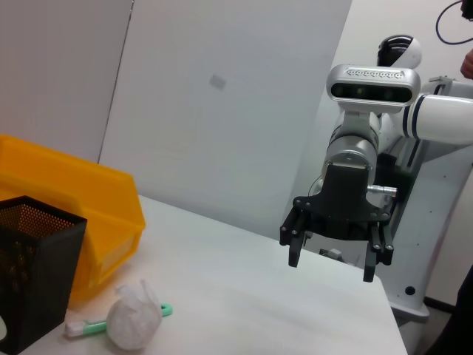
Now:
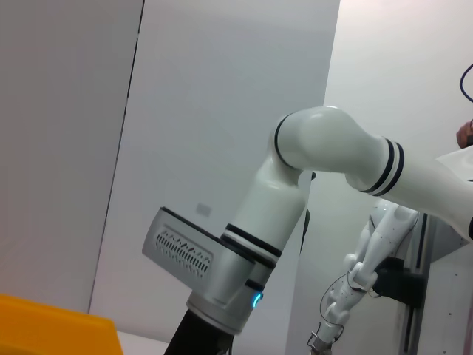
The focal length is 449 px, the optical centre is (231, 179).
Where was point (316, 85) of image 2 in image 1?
out of view
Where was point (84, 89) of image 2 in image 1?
out of view
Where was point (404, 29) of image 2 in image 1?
out of view
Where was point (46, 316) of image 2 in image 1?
[67, 165]
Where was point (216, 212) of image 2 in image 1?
[231, 85]
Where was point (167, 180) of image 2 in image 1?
[183, 46]
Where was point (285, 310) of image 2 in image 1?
[287, 188]
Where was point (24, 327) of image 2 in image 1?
[45, 172]
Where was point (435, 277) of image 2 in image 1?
[424, 177]
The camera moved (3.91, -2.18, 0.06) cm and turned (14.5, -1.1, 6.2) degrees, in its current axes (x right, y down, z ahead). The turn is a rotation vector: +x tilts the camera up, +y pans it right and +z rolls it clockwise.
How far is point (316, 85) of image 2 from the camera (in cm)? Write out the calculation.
Match in image 1: out of view, so can't triangulate
Depth by eye: about 88.6 cm
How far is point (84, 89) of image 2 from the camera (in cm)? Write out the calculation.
Match in image 1: out of view, so can't triangulate
Depth by eye: about 77.0 cm
